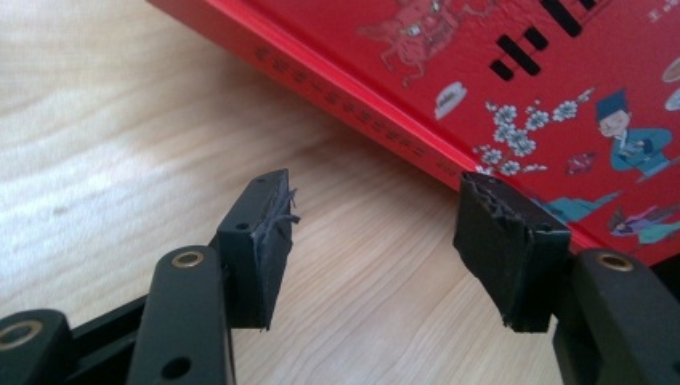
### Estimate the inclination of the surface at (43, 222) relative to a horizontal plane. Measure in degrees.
0°

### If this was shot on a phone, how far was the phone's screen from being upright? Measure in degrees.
51°

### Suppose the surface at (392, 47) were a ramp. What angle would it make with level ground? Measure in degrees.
70°

